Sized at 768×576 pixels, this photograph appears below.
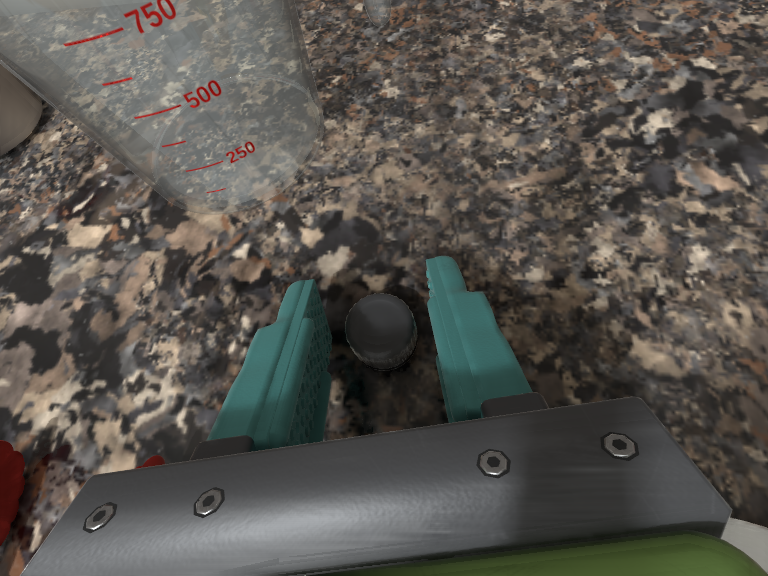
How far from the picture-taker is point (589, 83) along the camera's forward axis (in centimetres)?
20.6

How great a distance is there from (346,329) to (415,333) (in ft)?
0.088

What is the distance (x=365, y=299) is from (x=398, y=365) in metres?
0.030

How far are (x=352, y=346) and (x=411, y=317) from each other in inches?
0.97

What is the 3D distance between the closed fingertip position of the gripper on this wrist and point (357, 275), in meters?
0.029

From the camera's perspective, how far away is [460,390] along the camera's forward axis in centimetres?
8.5

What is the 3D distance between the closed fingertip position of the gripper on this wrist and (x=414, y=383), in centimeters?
3.6

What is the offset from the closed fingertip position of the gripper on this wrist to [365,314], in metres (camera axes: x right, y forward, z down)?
(-0.004, -0.002, 0.005)

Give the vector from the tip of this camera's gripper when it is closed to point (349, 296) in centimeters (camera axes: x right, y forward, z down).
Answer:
(-1.2, 2.2, -0.1)

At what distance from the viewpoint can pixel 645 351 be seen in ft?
0.491

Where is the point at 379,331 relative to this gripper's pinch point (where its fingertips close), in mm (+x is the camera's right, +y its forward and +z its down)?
(1, -5, 11)

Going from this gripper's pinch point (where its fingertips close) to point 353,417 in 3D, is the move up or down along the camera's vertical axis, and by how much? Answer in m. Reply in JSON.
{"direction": "down", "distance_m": 0.046}

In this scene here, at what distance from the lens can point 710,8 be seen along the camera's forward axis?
216 mm

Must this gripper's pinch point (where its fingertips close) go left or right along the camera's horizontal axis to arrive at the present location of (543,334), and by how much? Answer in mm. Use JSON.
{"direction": "right", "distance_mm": 66}

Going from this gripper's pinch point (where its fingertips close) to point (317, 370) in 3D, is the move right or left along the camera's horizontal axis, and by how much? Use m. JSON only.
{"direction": "left", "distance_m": 0.019}

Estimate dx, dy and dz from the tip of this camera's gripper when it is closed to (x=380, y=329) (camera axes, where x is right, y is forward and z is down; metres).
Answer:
(0.002, -0.005, 0.011)

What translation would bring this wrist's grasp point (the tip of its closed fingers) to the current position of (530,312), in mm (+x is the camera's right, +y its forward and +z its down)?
(62, 8, 5)

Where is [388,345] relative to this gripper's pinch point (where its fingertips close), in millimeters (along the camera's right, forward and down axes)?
(4, -8, 16)

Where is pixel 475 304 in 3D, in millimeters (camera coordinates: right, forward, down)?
(26, 112, 5)

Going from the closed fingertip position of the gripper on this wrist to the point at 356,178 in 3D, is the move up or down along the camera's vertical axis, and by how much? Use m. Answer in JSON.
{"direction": "up", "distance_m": 0.060}
